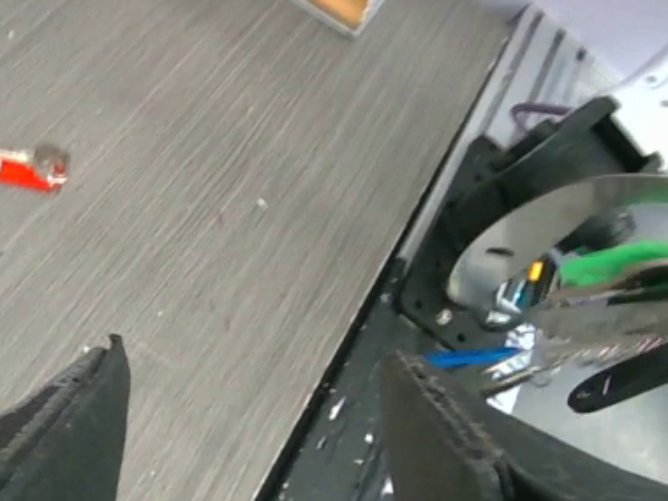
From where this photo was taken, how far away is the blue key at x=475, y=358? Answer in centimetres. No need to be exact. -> 50 centimeters.
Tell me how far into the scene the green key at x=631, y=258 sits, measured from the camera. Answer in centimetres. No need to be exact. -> 39 centimeters.
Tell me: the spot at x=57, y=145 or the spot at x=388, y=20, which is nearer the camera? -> The spot at x=57, y=145.
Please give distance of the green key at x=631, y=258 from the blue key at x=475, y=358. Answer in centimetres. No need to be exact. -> 15 centimeters.
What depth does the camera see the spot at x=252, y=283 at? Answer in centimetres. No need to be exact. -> 45 centimeters.
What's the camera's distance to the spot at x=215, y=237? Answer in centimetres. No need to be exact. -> 45 centimeters.
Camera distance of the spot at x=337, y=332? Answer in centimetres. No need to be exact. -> 46 centimeters.
